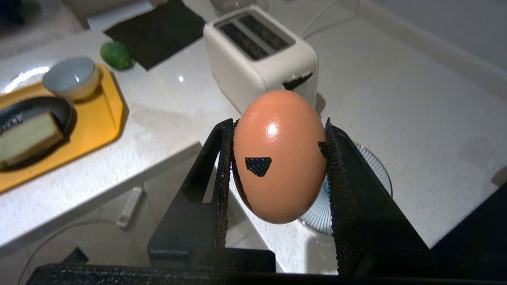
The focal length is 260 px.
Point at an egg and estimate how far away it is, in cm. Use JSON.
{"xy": [279, 162], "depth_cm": 9.1}
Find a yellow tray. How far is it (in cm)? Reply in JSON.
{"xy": [99, 122], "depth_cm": 57.4}
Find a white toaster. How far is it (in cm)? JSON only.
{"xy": [263, 59], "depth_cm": 41.3}
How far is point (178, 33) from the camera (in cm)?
75.3
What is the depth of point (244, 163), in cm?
9.7
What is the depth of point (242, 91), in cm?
45.8
